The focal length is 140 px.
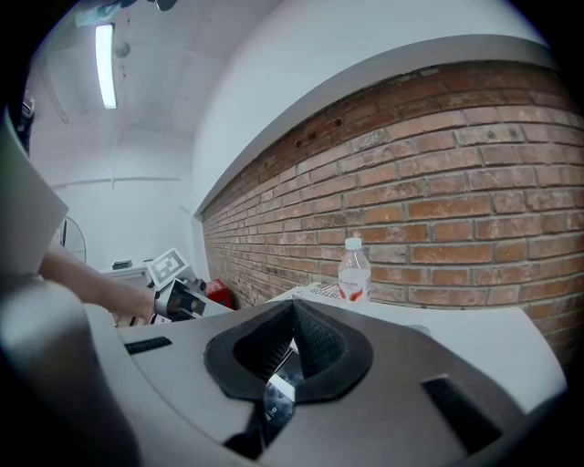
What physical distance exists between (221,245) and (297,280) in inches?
45.81

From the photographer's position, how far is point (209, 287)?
1195mm

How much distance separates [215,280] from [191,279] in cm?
142.2

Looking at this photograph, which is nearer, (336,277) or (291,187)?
(336,277)

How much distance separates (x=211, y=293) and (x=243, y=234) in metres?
0.66

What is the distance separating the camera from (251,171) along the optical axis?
2.773 ft

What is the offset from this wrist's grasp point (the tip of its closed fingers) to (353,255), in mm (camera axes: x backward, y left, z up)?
(-150, -127, 7)

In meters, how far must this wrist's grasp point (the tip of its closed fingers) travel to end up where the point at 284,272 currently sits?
0.60

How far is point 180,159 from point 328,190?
309.3 cm

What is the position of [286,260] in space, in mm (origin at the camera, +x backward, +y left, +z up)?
(-665, 28, -136)

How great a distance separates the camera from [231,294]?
139.5 centimetres

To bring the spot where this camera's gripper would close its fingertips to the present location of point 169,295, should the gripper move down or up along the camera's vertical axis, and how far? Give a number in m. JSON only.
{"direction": "down", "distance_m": 0.043}

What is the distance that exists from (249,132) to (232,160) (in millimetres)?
216

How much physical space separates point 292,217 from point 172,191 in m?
2.65

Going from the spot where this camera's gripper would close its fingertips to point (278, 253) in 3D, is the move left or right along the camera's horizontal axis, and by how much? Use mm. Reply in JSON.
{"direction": "left", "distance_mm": 65}

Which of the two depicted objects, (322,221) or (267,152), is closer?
(322,221)

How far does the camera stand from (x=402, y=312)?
0.30 m

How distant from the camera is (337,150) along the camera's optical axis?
43.1 cm

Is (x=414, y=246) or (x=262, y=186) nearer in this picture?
(x=414, y=246)

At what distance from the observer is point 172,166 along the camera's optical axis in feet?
6.48

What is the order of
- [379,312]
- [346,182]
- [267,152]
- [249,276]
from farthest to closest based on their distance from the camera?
[249,276] → [267,152] → [346,182] → [379,312]

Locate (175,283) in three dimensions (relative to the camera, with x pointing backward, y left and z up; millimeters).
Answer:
(-169, 181, -78)

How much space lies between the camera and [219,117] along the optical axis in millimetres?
928

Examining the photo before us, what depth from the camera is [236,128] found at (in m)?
0.66

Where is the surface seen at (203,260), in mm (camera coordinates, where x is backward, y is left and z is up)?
(-2246, 1618, -507)

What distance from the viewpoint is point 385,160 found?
1.081 ft

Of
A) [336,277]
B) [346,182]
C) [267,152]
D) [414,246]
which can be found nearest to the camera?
[414,246]
